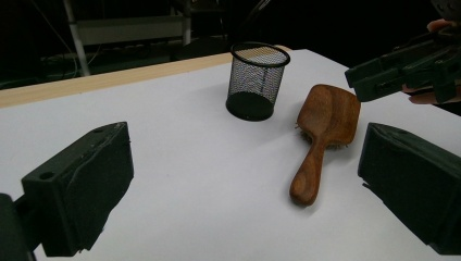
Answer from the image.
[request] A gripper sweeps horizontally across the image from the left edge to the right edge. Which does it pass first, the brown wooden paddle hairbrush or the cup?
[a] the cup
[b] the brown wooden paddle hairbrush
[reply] [a]
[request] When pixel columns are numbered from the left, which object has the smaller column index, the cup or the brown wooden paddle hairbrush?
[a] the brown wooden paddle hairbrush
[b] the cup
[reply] [b]
